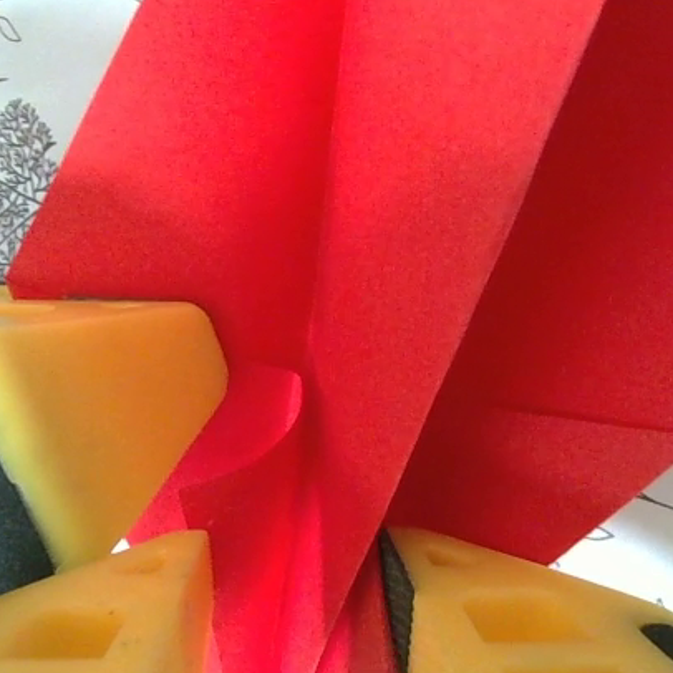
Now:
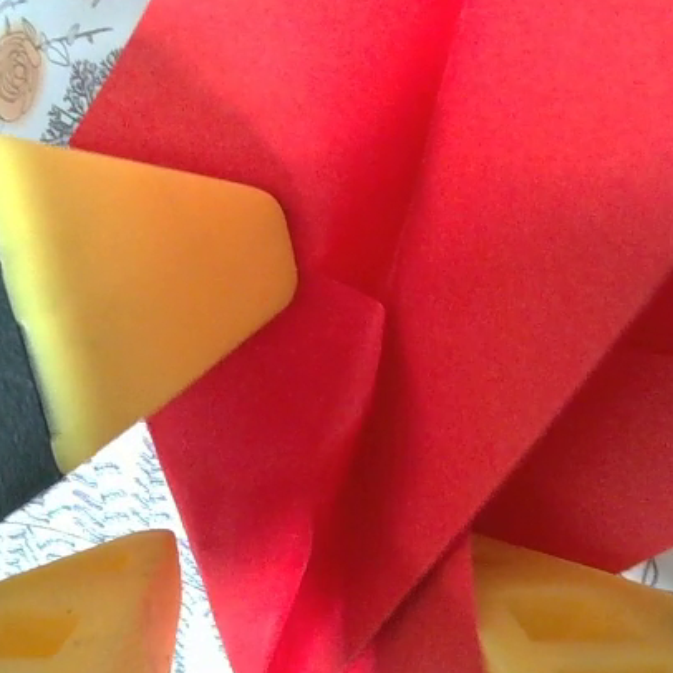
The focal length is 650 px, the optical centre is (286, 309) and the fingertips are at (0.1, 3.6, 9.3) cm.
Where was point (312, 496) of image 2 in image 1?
[259, 542]
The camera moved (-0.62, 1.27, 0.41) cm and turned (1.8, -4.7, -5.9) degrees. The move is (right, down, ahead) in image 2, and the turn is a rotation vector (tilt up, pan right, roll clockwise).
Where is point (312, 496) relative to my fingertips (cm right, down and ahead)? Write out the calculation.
Match in image 1: (259, 542)
Lens distortion: small
Without the rotation = (259, 542) rotated by (-1.8, 4.7, 5.9) degrees = (287, 564)
Shift in y = 564 − 496 = 68 px
Pixels from centre = 564 − 309 = 255 px
Depth = (focal length × move down − pixels from centre × move ahead) ÷ shift = (650 × 1.27 − 255 × 0.41) ÷ 68 = (825.5 − 104.55) ÷ 68 = 720.95 ÷ 68 = 10.6 cm
Right of the camera = (x − centre x) × depth ÷ focal length = (312 − 286) × 10.6 ÷ 650 = 0.4 cm
Down from the camera = (y − centre y) × depth ÷ focal length = (496 − 309) × 10.6 ÷ 650 = 3.0 cm
From the fingertips = (right, down, depth) − fingertips = (0.4, 3.0, 10.6) − (0.1, 3.6, 9.3) = (0.3, -0.6, 1.3) cm
Between the fingers? maybe
